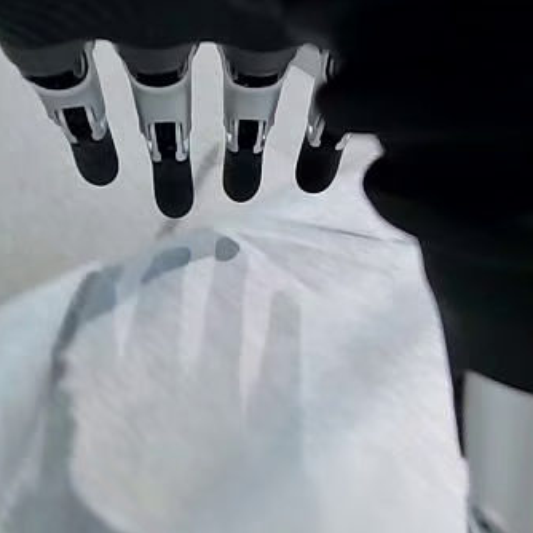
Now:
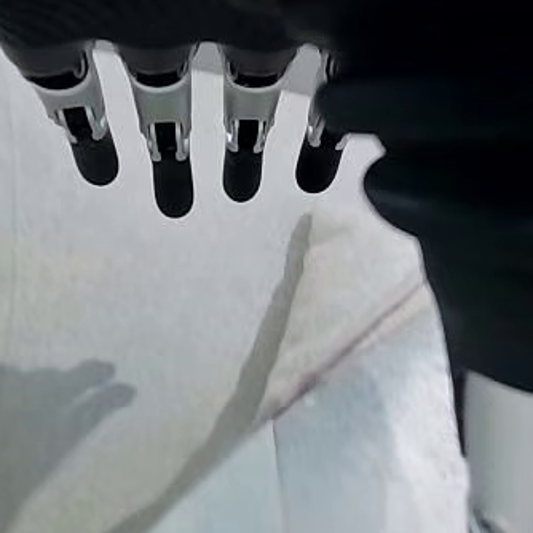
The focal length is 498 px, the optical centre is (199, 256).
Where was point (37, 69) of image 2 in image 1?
on the gripper
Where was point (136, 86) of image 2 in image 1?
on the gripper
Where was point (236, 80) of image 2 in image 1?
on the gripper
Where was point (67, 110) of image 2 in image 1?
on the gripper
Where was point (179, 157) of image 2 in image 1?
on the gripper
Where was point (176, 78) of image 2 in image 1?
on the gripper
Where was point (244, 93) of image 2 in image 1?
on the gripper
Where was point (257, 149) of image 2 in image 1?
on the gripper
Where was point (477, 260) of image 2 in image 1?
on the gripper
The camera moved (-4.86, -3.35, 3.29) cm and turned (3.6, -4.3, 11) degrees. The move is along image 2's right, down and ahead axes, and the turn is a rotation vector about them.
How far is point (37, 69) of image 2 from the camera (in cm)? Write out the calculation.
Same point in image 1: it moves with the camera, so can't triangulate
Depth by eye ≈ 10.7 cm
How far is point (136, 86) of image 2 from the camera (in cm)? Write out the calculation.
Same point in image 1: it moves with the camera, so can't triangulate
Depth by eye ≈ 13.1 cm
